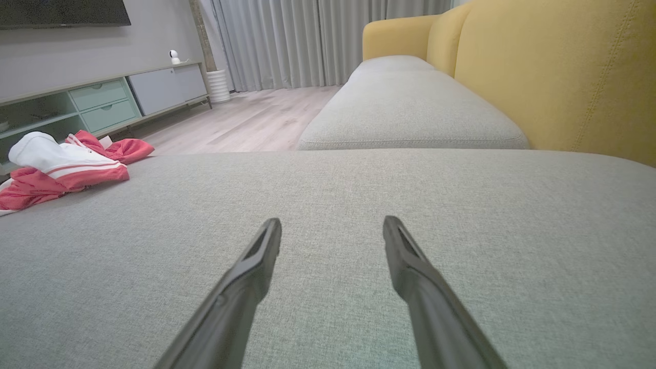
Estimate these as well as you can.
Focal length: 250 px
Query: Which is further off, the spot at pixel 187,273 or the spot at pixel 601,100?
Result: the spot at pixel 601,100
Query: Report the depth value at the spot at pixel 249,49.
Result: 352.1 centimetres
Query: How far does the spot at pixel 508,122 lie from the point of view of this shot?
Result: 58.2 centimetres
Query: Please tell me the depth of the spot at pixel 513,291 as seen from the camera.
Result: 17.4 centimetres
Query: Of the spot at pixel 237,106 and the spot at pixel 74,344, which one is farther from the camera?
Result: the spot at pixel 237,106
